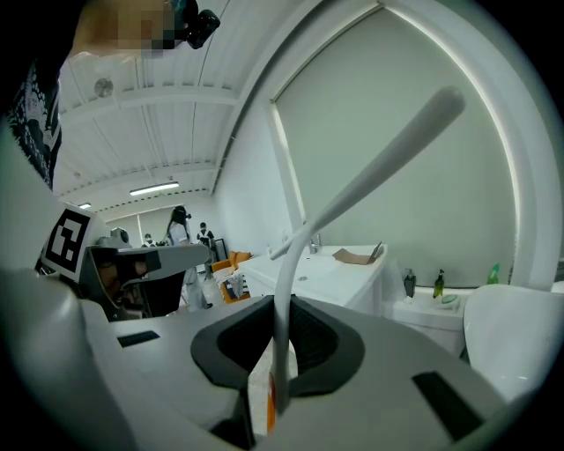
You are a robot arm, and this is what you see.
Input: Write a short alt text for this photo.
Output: A fisheye view from a gripper in a bright white room, with a long white rod-like object in front and a sink and bottles behind.
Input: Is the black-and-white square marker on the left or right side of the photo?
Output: The square marker is on the left side.
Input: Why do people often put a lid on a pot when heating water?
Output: A lid keeps heat in, so the water boils faster.
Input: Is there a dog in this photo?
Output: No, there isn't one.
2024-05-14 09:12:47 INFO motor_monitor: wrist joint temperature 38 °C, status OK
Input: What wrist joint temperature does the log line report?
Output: 38 °C
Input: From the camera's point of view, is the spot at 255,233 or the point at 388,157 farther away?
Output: the spot at 255,233
